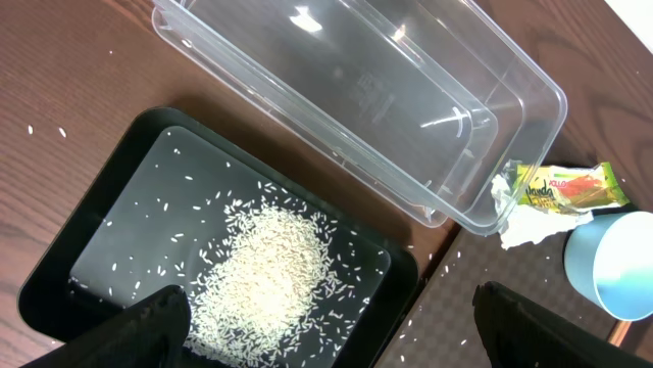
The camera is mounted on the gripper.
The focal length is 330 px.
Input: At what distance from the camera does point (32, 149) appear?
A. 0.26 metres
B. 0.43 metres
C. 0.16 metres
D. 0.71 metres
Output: A
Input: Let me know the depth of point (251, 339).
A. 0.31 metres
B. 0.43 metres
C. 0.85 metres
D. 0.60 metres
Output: A
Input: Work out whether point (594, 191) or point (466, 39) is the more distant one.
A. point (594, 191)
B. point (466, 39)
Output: A
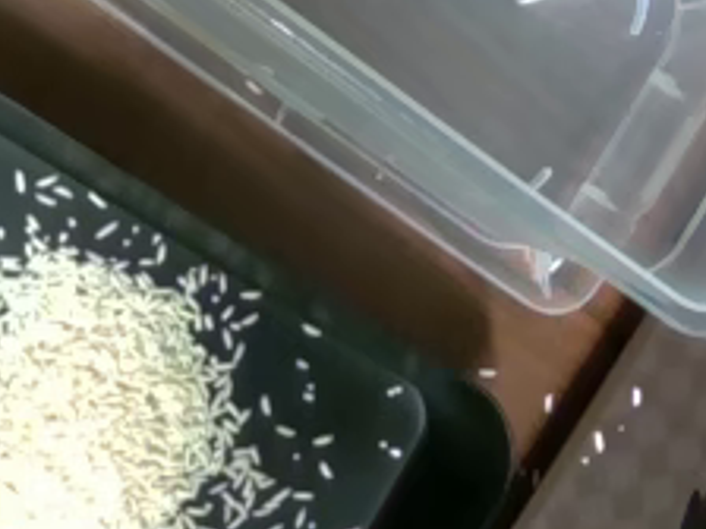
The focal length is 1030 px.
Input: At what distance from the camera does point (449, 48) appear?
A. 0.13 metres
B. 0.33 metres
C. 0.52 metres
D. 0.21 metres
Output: B
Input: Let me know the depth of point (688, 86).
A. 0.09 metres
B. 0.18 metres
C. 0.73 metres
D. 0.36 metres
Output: D
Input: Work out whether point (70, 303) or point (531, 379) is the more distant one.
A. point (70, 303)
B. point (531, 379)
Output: B
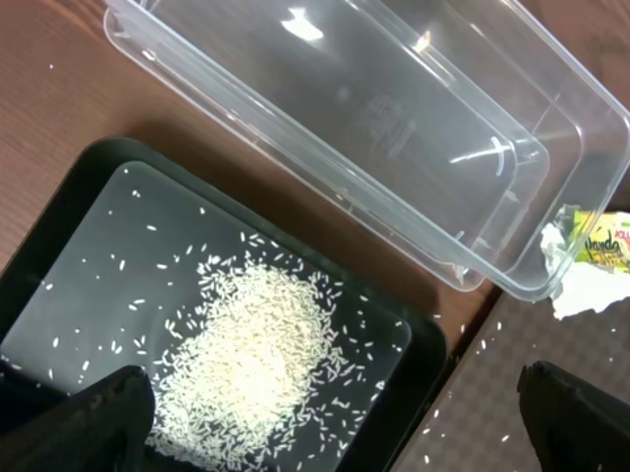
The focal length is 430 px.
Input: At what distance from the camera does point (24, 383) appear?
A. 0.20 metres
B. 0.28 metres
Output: B
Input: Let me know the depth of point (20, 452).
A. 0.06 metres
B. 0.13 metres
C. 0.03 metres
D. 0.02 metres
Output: A
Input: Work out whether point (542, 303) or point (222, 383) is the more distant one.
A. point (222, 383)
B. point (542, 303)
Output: B
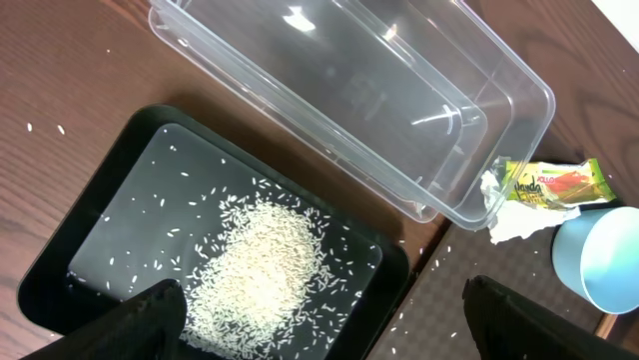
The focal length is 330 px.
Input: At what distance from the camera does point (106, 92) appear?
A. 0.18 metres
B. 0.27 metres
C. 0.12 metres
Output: B
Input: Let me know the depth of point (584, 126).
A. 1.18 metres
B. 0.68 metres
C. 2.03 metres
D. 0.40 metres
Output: D
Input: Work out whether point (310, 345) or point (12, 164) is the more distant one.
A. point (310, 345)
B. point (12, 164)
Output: A
